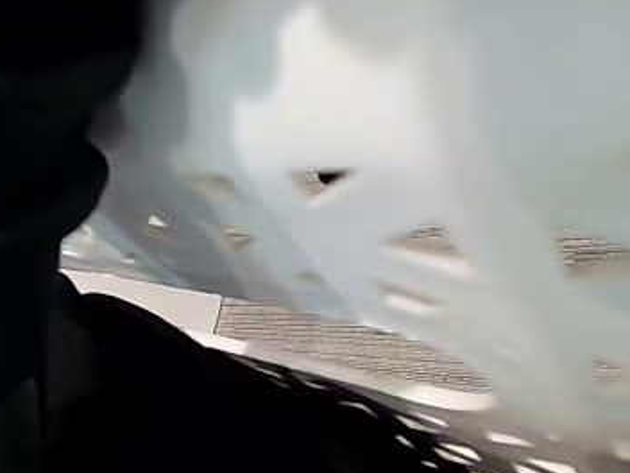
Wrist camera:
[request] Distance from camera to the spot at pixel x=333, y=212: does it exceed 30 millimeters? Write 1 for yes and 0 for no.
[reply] 1
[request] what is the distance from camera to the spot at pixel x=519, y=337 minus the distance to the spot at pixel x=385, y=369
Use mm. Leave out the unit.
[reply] -23
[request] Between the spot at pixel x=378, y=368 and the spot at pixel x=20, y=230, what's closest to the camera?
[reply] spot at pixel x=20, y=230
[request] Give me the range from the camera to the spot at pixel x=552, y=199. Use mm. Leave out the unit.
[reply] 60
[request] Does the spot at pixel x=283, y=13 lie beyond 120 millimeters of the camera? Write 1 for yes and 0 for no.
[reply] 0
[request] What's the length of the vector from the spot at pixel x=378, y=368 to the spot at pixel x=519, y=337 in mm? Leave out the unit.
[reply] 30
